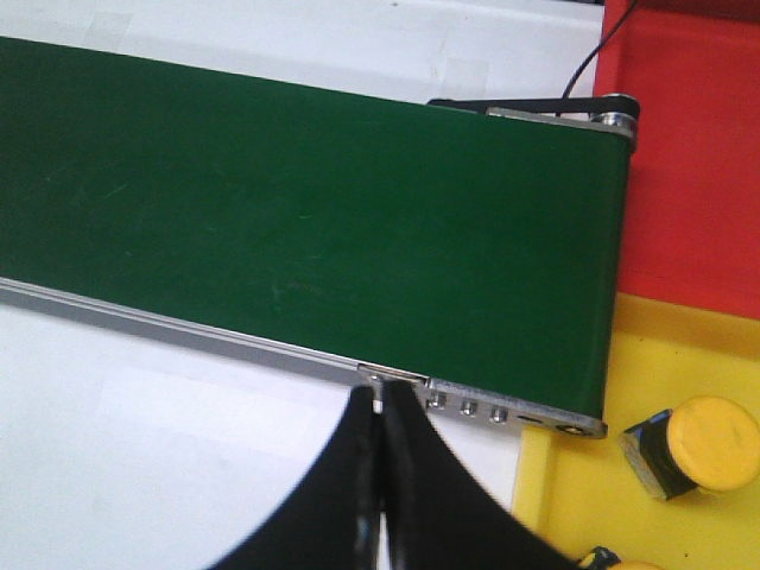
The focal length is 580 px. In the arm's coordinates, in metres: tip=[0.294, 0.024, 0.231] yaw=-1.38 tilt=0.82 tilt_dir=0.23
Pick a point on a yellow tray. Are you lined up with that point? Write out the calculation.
Yellow tray: pixel (582, 498)
Going straight down, the gripper lands at: (407, 500)
Gap right in the image: about 0.090 m
Gap up in the image: about 0.005 m
Image right, in the arm's axes = (cos(yaw), sin(yaw)) = (cos(-1.38), sin(-1.38)) = (0.190, -0.982)
Image up, in the arm's axes = (-sin(yaw), cos(yaw)) = (0.982, 0.190)
Move = gap right * image right + gap up * image up = 0.090 * (0.190, -0.982) + 0.005 * (0.982, 0.190) = (0.022, -0.087) m
Target = tip + move = (0.294, 0.024) + (0.022, -0.087) = (0.316, -0.063) m
Length of the move = sqrt(0.022^2 + (-0.087)^2) = 0.090 m
Lined up (within 0.02 m)? 0.090 >= 0.02, so no
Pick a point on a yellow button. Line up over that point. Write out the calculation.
Yellow button: pixel (714, 434)
Going straight down, the gripper lands at: (407, 500)
Gap right in the image: about 0.128 m
Gap up in the image: about 0.022 m
Image right, in the arm's axes = (cos(yaw), sin(yaw)) = (cos(-1.38), sin(-1.38)) = (0.190, -0.982)
Image up, in the arm's axes = (-sin(yaw), cos(yaw)) = (0.982, 0.190)
Move = gap right * image right + gap up * image up = 0.128 * (0.190, -0.982) + 0.022 * (0.982, 0.190) = (0.046, -0.122) m
Target = tip + move = (0.294, 0.024) + (0.046, -0.122) = (0.340, -0.098) m
Length of the move = sqrt(0.046^2 + (-0.122)^2) = 0.130 m
Lined up before moving (within 0.02 m)? 0.130 >= 0.02, so no
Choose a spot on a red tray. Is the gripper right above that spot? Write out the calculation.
Red tray: pixel (684, 56)
Going straight down, the gripper lands at: (407, 500)
Gap right in the image: about 0.203 m
Gap up in the image: about 0.288 m
Image right, in the arm's axes = (cos(yaw), sin(yaw)) = (cos(-1.38), sin(-1.38)) = (0.190, -0.982)
Image up, in the arm's axes = (-sin(yaw), cos(yaw)) = (0.982, 0.190)
Move = gap right * image right + gap up * image up = 0.203 * (0.190, -0.982) + 0.288 * (0.982, 0.190) = (0.321, -0.145) m
Target = tip + move = (0.294, 0.024) + (0.321, -0.145) = (0.615, -0.121) m
Length of the move = sqrt(0.321^2 + (-0.145)^2) = 0.352 m
Lined up (within 0.02 m)? 0.352 >= 0.02, so no
